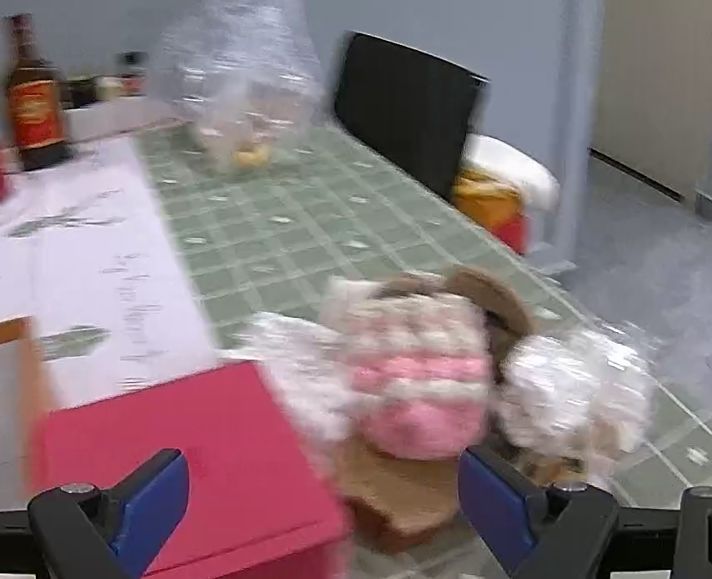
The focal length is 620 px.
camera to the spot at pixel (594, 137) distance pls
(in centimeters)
approximately 278cm
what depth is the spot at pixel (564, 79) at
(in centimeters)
approximately 148cm
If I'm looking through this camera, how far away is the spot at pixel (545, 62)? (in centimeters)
approximately 143cm
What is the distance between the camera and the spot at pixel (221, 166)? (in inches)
approximately 31in
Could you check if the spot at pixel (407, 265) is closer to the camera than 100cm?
yes
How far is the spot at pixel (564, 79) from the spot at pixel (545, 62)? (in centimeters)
approximately 9cm
